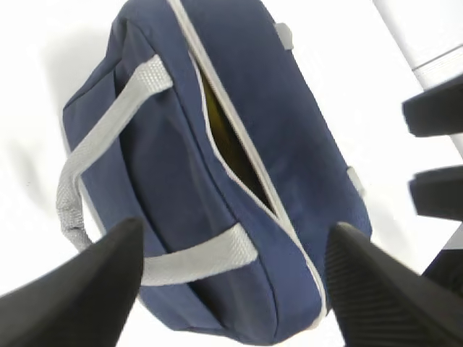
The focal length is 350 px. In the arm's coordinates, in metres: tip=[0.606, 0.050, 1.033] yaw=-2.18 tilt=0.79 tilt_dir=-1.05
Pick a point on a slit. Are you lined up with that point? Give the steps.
Slit: pixel (218, 129)
Where the gripper would land if lowered straight down: (170, 266)
Error right in the picture: about 0.012 m
Error up in the picture: about 0.069 m
Picture right, in the arm's axes = (cos(yaw), sin(yaw)) = (cos(-2.18), sin(-2.18)) = (-0.572, -0.820)
Picture up, in the arm's axes = (-sin(yaw), cos(yaw)) = (0.820, -0.572)
Move = error right * picture right + error up * picture up = 0.012 * (-0.572, -0.820) + 0.069 * (0.820, -0.572) = (0.050, -0.049) m
Goal = tip + move = (0.606, 0.050) + (0.050, -0.049) = (0.656, 0.001) m
Length of the move = sqrt(0.050^2 + (-0.049)^2) = 0.070 m
Lined up (within 0.02 m)? 0.070 >= 0.02, so no
